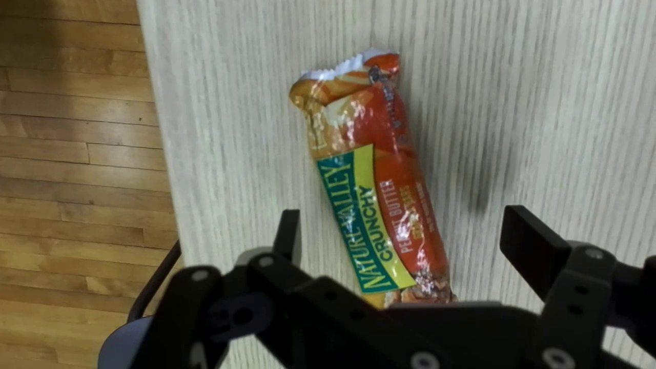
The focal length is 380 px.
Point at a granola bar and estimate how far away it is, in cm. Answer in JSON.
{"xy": [374, 200], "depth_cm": 15.5}
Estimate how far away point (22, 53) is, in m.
1.01
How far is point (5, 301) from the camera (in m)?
1.31
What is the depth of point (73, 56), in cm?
100.1
